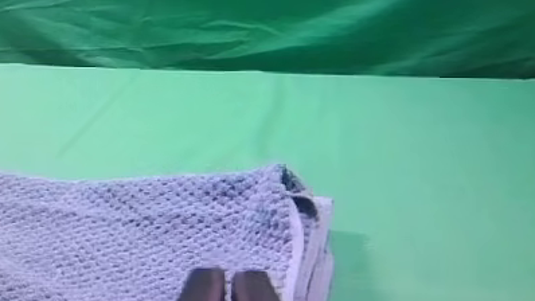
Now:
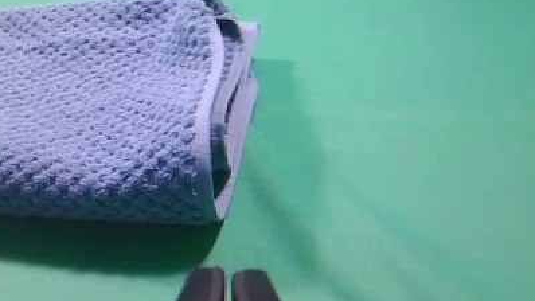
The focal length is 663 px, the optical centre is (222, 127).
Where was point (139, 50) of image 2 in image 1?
[224, 226]
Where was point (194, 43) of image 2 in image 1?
[275, 226]
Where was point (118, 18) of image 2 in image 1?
[206, 194]
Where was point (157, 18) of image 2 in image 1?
[241, 195]
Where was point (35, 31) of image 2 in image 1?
[133, 203]
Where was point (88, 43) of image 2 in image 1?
[179, 218]
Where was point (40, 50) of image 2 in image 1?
[137, 222]
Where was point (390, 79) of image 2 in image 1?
[459, 257]
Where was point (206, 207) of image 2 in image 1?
out of view
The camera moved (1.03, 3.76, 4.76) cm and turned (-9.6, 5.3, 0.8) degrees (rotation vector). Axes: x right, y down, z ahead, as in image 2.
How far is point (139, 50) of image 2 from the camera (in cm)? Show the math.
In image 1: (224, 226)
Lens distortion: small
Corrected for the turn = (224, 226) rotated by (9.6, -5.3, -0.8) degrees = (163, 115)
Disparity in y = 115 - 50 = 65 px
Pixels from centre = 115 - 127 = -12 px
Depth = (focal length * move down - pixels from centre * move ahead) / disparity = (663 * 3.76 - (-12) * 4.76) / 65 = (2492.88 - (-57.12)) / 65 = 2550 / 65 = 39.2 cm
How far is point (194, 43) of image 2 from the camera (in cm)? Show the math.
In image 1: (275, 226)
Lens distortion: small
Corrected for the turn = (275, 226) rotated by (9.6, -5.3, -0.8) degrees = (214, 114)
Disparity in y = 114 - 43 = 71 px
Pixels from centre = 114 - 127 = -13 px
Depth = (focal length * move down - pixels from centre * move ahead) / disparity = (663 * 3.76 - (-13) * 4.76) / 71 = (2492.88 - (-61.88)) / 71 = 2554.76 / 71 = 36.0 cm
